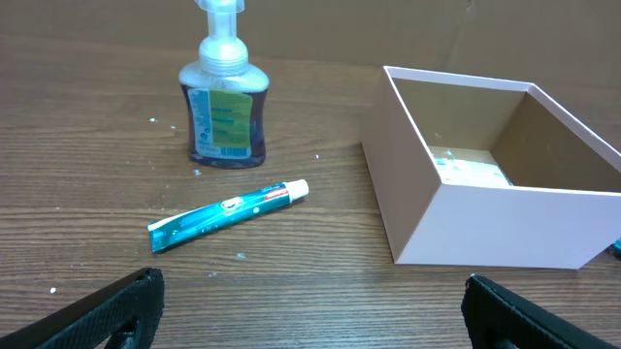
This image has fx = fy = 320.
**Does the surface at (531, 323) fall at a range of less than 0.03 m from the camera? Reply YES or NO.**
NO

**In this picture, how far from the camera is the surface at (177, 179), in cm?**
32.1 cm

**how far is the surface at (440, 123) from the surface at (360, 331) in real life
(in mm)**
278 mm

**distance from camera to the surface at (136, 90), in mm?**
435 mm

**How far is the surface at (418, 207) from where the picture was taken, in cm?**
24.1 cm

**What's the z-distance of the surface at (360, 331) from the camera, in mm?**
233 mm

